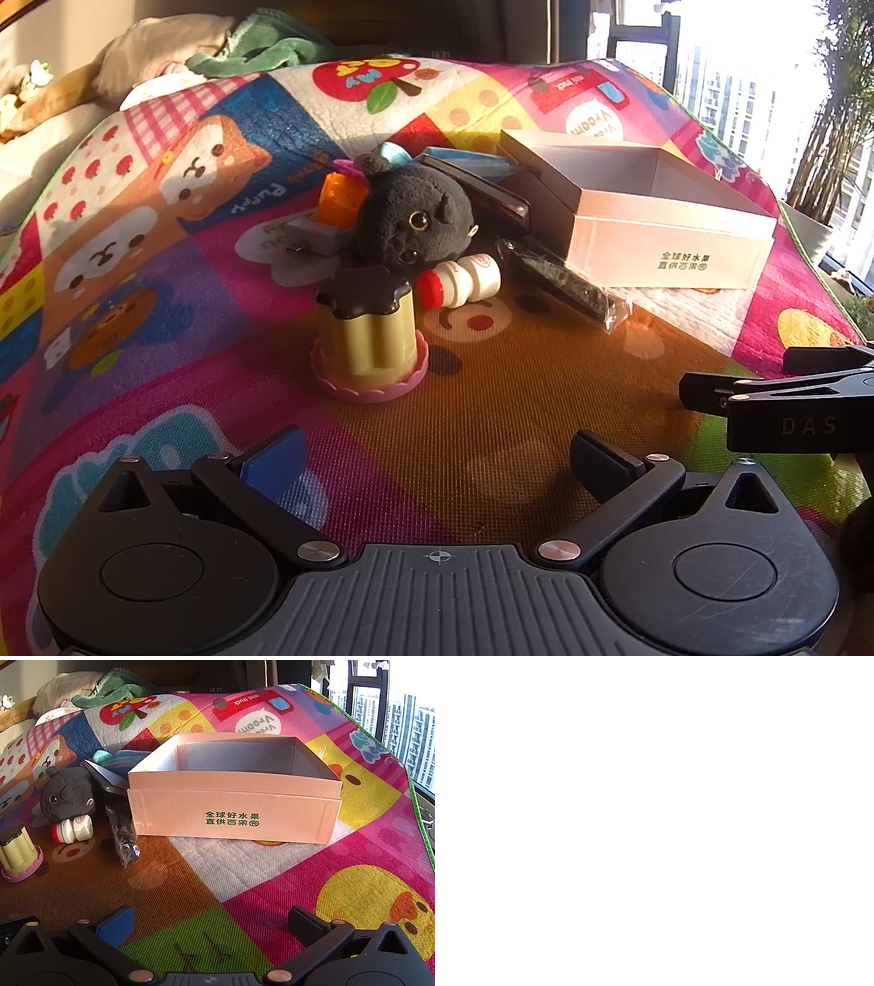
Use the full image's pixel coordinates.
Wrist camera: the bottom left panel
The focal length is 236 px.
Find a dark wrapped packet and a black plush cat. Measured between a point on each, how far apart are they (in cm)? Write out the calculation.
Dark wrapped packet: at (121, 833), depth: about 20.9 cm
Black plush cat: at (66, 796), depth: about 21.5 cm
Offset across the image: about 8.3 cm
Depth offset = 21.5 - 20.9 = 0.6 cm
Distance = sqrt(offset across the image^2 + depth offset^2) = sqrt(8.3^2 + 0.6^2) = 8.3 cm
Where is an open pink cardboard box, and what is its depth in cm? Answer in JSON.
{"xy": [232, 809], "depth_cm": 20.7}
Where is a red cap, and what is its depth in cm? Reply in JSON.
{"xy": [55, 834], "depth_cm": 21.3}
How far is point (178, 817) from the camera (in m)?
0.22
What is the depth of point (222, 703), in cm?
38.6
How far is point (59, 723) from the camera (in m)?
0.45
